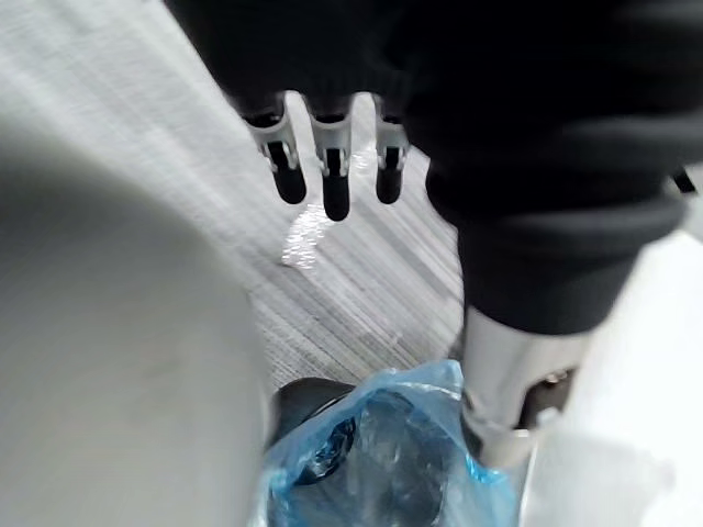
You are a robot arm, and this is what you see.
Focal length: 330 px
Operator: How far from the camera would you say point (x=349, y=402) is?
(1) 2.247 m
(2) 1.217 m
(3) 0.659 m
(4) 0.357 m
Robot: 4
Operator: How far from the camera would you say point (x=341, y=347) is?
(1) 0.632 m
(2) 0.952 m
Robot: 1
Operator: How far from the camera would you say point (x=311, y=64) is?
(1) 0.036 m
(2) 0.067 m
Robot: 2
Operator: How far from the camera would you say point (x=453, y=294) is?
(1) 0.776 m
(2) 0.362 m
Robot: 1
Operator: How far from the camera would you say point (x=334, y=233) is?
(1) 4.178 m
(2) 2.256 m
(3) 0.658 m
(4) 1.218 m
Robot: 3
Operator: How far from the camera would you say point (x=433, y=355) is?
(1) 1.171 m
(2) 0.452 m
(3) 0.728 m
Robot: 3
